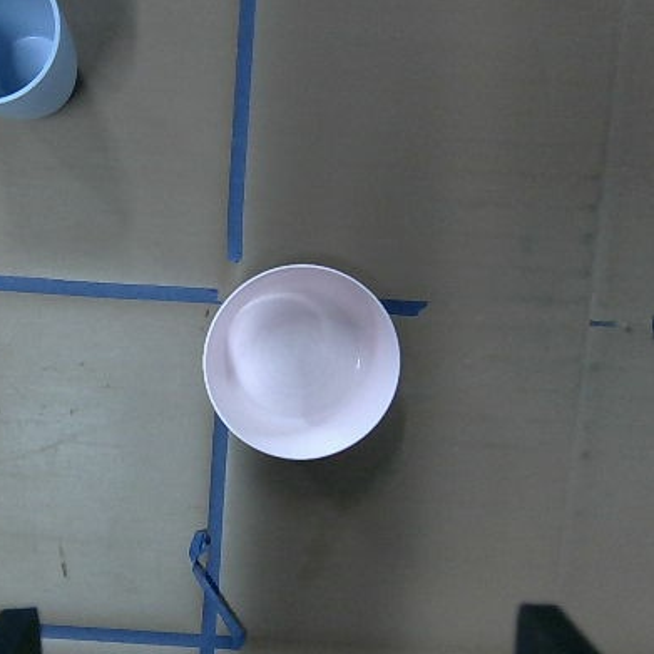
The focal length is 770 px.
What's the planar correction from the current tool axis to the pale pink bowl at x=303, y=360? Give it in cm. Tell me briefly. -> That's 4.1 centimetres right and 0.4 centimetres up.
How far does the pale pink bowl lie from the point of view of this shot? Give it in cm. Tell me briefly. -> 51.1 centimetres, roughly.
